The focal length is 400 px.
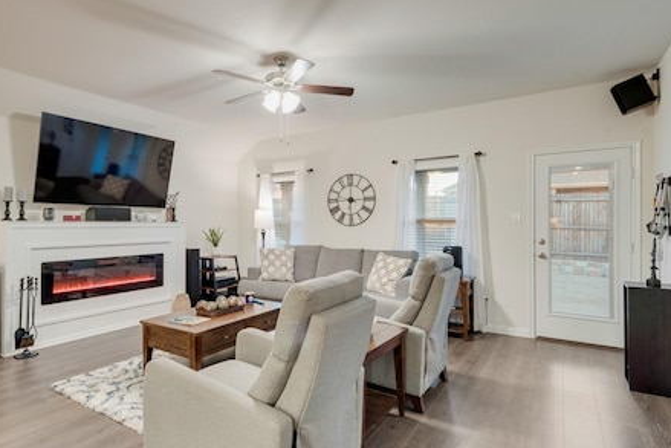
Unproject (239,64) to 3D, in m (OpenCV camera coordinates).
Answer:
(-0.85, -1.38, 3.40)

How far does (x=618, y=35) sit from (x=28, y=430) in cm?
487

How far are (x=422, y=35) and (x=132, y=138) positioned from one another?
11.0ft

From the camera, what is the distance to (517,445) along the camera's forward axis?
7.99 feet

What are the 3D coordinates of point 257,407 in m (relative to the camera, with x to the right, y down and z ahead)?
(-0.30, 0.68, 1.47)

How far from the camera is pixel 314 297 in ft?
4.96

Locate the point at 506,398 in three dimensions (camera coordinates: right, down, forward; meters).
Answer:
(1.21, 1.26, 3.09)

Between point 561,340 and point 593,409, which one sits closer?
point 593,409

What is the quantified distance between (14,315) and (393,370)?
350cm

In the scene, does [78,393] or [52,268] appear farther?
[52,268]

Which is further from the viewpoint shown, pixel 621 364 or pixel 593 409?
pixel 621 364

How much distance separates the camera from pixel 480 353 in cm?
410

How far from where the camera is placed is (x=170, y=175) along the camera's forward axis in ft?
17.2

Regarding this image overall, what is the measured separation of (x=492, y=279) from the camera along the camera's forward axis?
4884mm

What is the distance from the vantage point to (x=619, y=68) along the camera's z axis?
3975 millimetres

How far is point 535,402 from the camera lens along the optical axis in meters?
3.03

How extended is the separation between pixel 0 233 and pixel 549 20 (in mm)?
4890

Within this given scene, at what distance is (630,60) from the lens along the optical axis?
382 centimetres

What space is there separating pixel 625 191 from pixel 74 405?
5.17 meters

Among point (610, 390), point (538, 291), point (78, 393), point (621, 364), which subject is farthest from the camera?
point (538, 291)

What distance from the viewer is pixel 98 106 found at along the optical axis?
4.06 m

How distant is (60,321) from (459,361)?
157 inches

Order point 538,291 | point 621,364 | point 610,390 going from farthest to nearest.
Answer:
point 538,291
point 621,364
point 610,390
